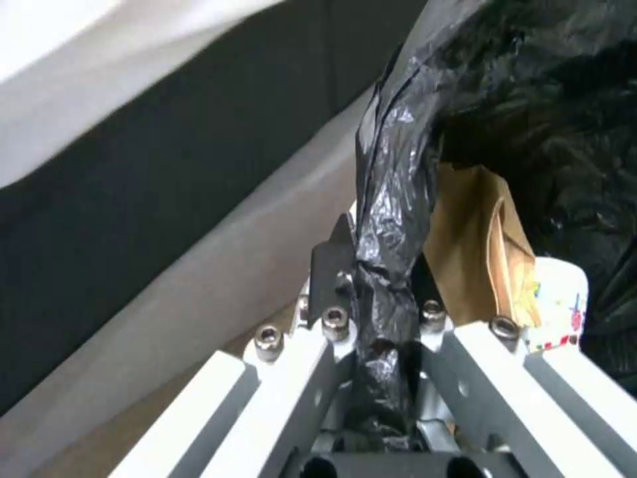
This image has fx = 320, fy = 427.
Find the distance between the spot at pixel x=271, y=222 and the camera. Answer in millimeters. Just the number.

337

I want to know how far the spot at pixel x=247, y=269 is from the camera. Answer in millimeters. Just the number.

348

Which is nearer to the camera, would you say: the spot at pixel x=17, y=238 or the spot at pixel x=129, y=256?

spot at pixel x=17, y=238

